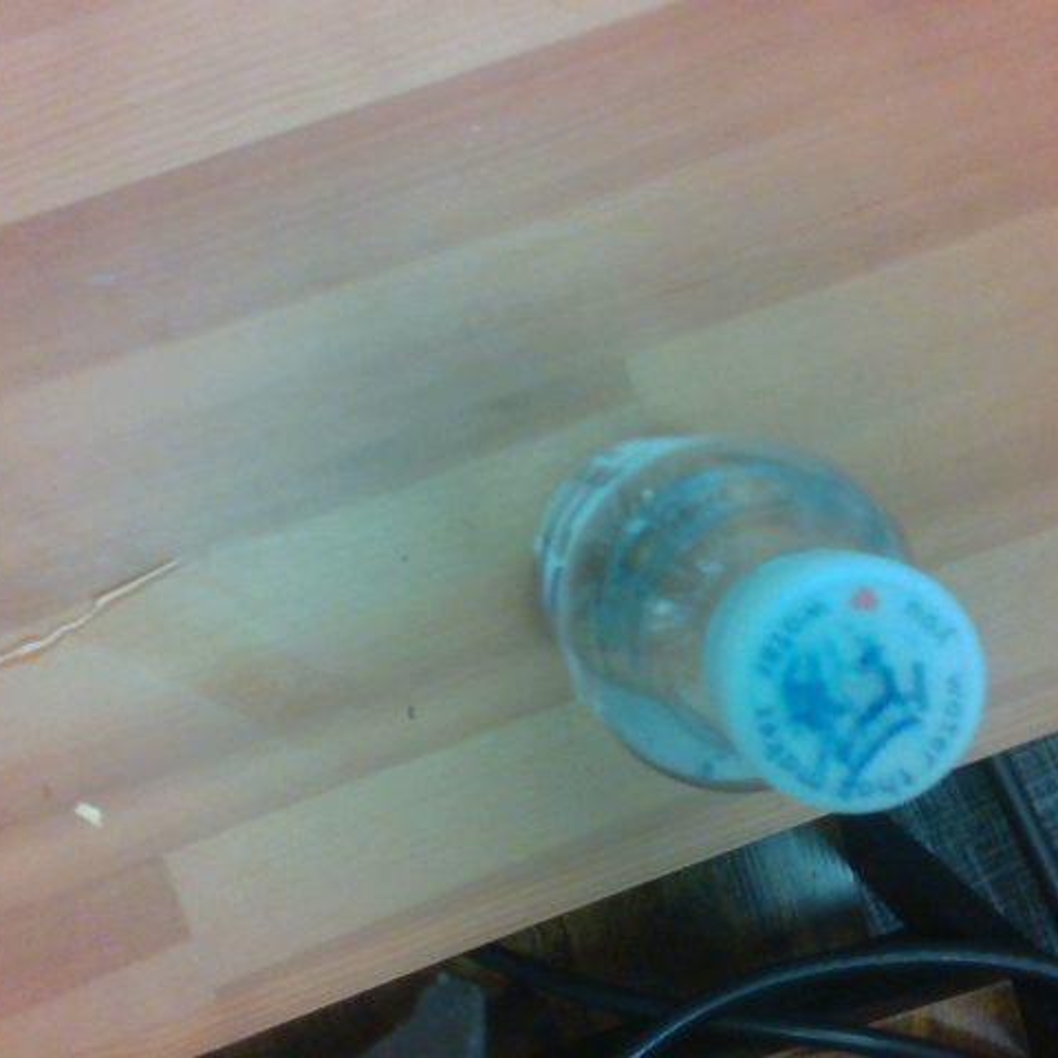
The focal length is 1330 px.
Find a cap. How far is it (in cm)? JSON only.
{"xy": [845, 662], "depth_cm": 17.0}
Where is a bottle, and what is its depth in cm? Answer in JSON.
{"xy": [746, 627], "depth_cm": 17.2}
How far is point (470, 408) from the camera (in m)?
0.364
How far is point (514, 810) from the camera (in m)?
0.371
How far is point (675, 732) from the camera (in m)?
0.226
